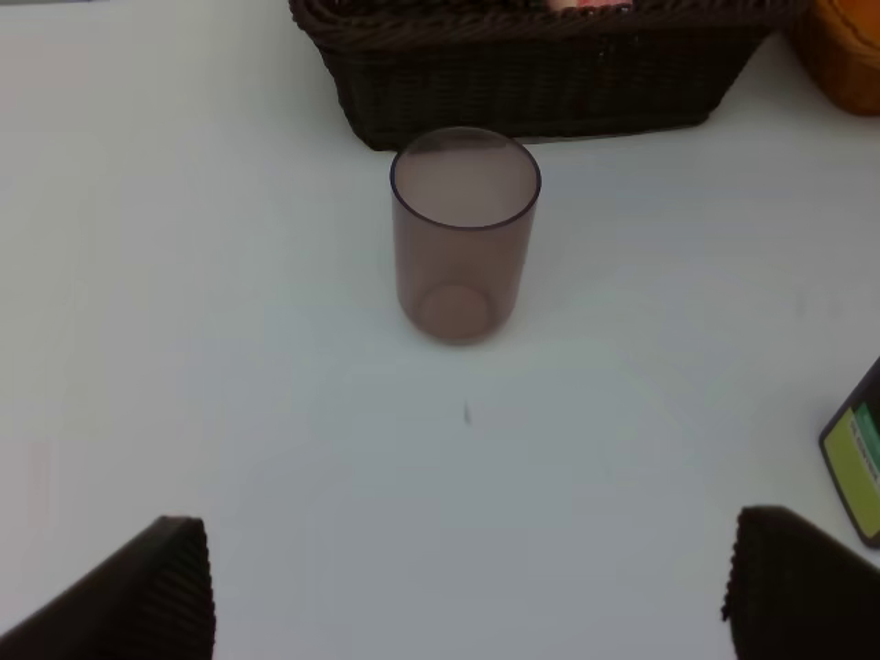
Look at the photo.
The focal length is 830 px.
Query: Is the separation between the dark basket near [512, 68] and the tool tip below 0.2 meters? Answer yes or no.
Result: no
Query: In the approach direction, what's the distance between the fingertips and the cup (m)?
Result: 0.293 meters
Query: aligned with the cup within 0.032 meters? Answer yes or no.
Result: yes
